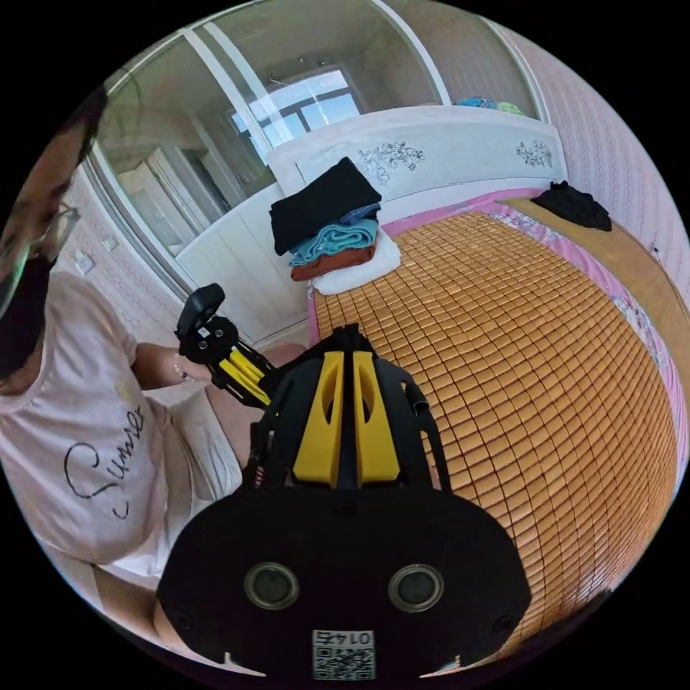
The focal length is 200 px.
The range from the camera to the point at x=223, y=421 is 47.1 centimeters.
